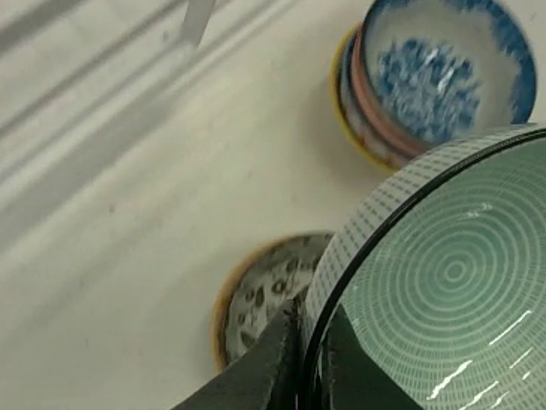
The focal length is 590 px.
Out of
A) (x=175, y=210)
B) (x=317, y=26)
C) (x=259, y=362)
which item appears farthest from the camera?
(x=317, y=26)

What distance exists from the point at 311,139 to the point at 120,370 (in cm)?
20.2

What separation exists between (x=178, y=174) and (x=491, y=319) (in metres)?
0.265

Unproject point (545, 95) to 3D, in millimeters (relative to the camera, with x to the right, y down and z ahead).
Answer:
(236, -96, 488)

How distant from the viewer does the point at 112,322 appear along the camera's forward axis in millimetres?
372

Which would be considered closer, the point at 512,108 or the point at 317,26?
the point at 512,108

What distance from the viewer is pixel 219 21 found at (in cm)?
42.5

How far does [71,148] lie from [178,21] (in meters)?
0.115

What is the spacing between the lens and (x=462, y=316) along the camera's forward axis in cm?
17.4

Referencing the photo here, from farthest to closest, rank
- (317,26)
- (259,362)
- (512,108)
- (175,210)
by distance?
(317,26), (175,210), (512,108), (259,362)

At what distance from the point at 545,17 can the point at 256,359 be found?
508mm

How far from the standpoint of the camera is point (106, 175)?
0.388 metres

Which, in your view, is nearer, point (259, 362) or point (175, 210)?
point (259, 362)

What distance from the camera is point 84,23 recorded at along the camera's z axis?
0.404 meters

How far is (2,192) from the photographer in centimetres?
37.1

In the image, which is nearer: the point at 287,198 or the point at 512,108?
the point at 512,108

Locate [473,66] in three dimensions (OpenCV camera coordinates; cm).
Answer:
(13.6, -9.4, 38.9)

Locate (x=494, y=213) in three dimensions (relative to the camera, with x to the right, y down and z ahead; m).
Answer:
(0.064, 0.002, 0.164)

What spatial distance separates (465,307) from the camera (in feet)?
0.570

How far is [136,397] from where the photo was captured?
368mm

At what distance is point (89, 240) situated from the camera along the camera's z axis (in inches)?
14.87
